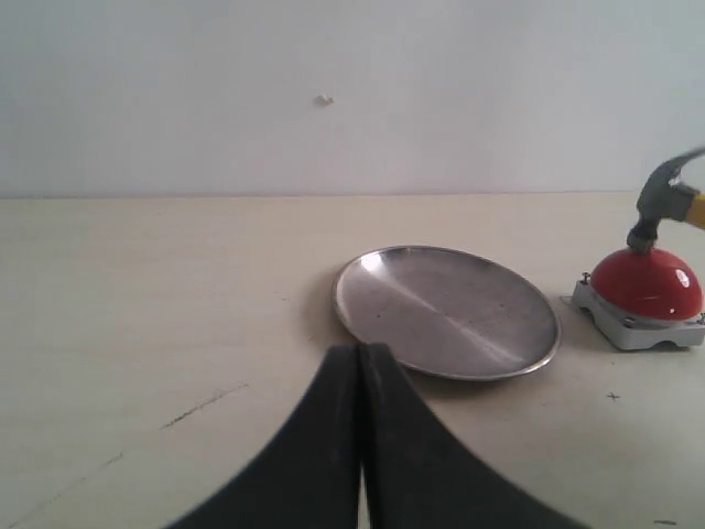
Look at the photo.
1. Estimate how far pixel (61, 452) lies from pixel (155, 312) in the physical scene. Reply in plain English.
Somewhere around 14.7 centimeters.
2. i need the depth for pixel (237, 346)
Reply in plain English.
Pixel (237, 346) sits about 43.5 centimeters away.
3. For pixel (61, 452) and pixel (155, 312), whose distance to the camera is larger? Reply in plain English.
Pixel (155, 312), by depth.
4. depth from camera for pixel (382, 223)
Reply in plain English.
Maybe 65.8 centimeters.
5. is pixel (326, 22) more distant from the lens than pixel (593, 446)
yes
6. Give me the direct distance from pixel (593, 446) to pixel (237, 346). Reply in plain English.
It comes to 26.9 centimeters.
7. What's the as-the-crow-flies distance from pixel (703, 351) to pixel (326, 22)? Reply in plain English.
Just about 49.7 centimeters.
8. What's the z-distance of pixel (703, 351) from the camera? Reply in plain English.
About 47.9 centimeters.
